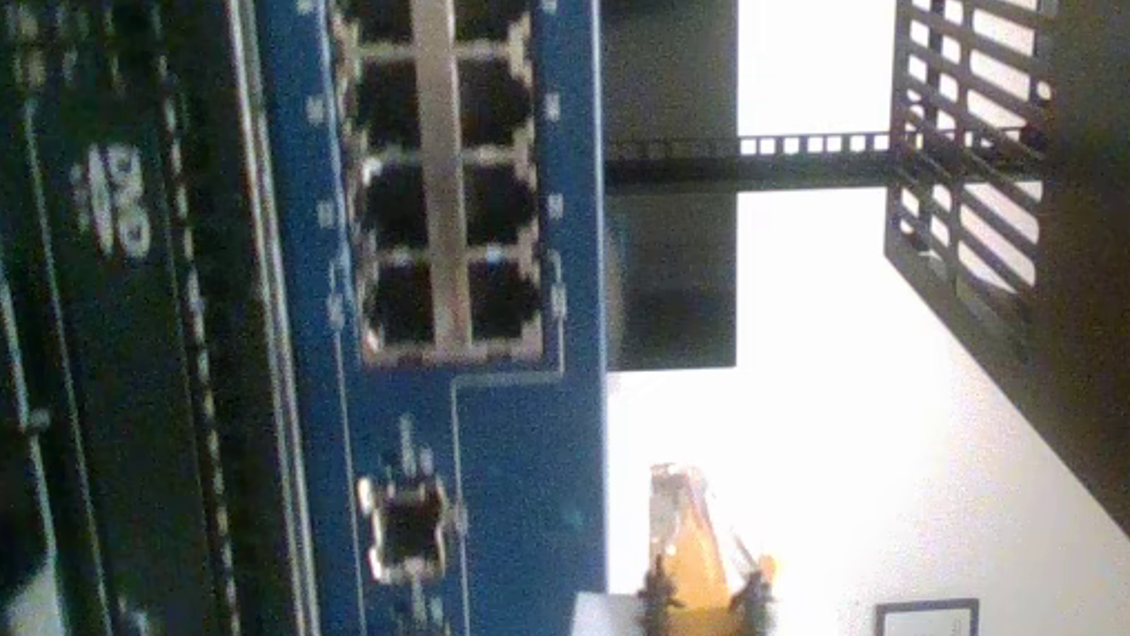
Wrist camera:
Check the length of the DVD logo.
0.5 inches.
